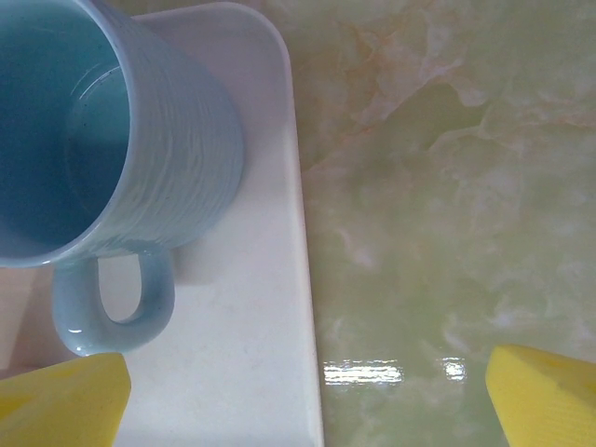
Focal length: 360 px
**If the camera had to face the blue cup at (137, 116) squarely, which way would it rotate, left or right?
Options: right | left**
left

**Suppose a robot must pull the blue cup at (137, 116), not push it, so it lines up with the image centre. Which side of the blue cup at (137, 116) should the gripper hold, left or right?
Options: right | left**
right

